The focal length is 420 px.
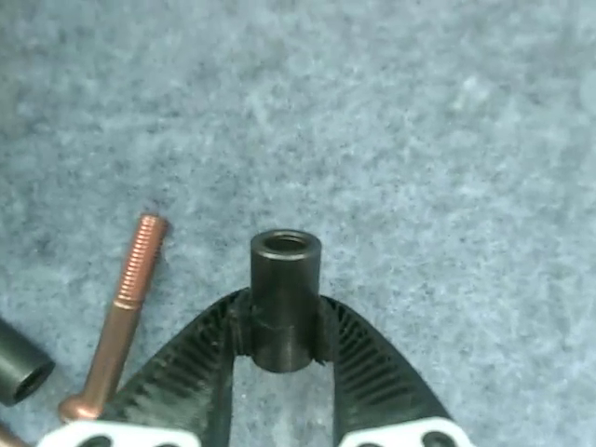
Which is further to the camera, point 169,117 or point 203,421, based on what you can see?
point 169,117

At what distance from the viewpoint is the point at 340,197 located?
0.131 meters

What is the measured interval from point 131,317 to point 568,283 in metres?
0.134

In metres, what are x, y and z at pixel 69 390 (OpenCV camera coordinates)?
(-0.082, 0.057, 0.144)

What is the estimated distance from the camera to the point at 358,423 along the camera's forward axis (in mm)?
79

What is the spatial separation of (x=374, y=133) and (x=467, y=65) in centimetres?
3.3

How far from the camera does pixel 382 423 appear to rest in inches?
3.09

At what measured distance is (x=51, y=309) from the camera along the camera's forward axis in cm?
14.3

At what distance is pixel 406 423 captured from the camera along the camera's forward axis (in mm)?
78

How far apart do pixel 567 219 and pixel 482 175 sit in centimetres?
2.8

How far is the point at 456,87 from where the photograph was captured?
0.126m

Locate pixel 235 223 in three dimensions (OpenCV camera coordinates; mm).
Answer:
(-24, 0, 135)

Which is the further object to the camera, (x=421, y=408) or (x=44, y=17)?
(x=44, y=17)

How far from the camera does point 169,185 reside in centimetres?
13.7

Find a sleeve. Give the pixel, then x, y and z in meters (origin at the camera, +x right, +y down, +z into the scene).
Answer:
(285,275), at (-0.006, 0.013, 0.103)

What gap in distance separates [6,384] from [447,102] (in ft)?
0.525

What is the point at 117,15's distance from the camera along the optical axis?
13.6 centimetres
